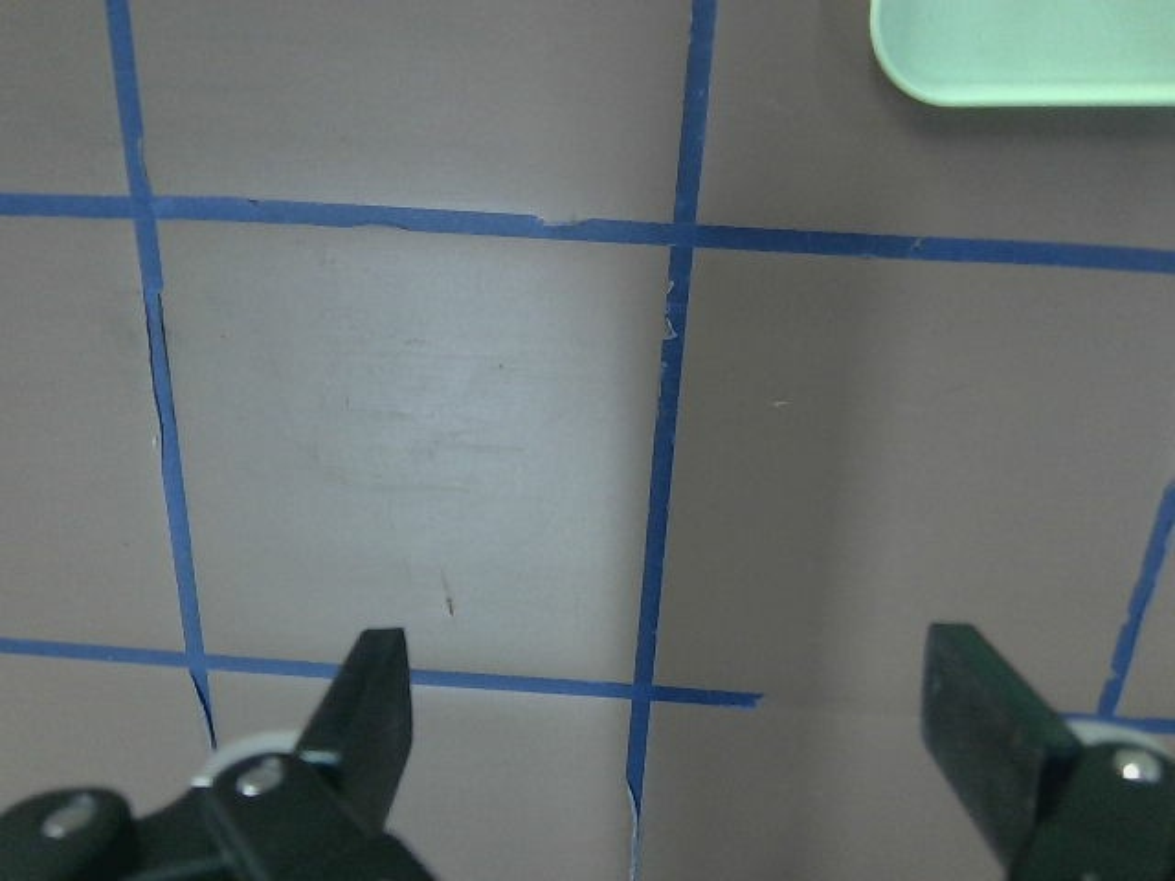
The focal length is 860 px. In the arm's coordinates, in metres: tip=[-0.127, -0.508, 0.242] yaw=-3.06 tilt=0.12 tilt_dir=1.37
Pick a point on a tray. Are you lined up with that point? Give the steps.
Tray: at (1030, 46)
Going straight down, the gripper lands at: (656, 354)
Error right in the image ≈ 0.149 m
Error up in the image ≈ 0.124 m
Image right, in the arm's axes = (cos(yaw), sin(yaw)) = (cos(-3.06), sin(-3.06)) = (-0.997, -0.082)
Image up, in the arm's axes = (-sin(yaw), cos(yaw)) = (0.082, -0.997)
Move = error right × image right + error up × image up = 0.149 × (-0.997, -0.082) + 0.124 × (0.082, -0.997) = (-0.138, -0.136) m
New position = tip + move = (-0.127, -0.508) + (-0.138, -0.136) = (-0.265, -0.644) m
Length of the move = √((-0.138)² + (-0.136)²) = 0.194 m
Lined up (within 0.02 m)? 0.194 ≥ 0.02, so no
